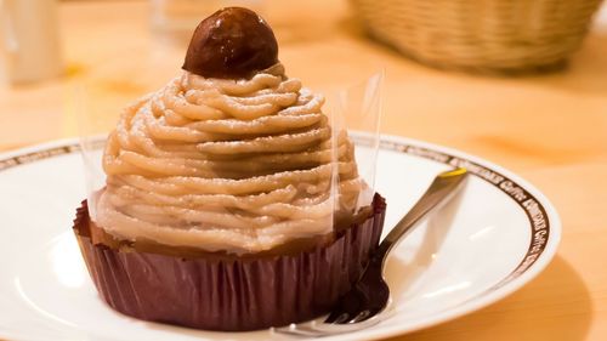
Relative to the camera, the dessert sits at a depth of 30.7 cm.
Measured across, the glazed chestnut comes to 2.2 cm.
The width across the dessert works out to 7.5 cm.
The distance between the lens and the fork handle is 36.4 cm.
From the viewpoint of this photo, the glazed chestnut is 31.4 cm away.
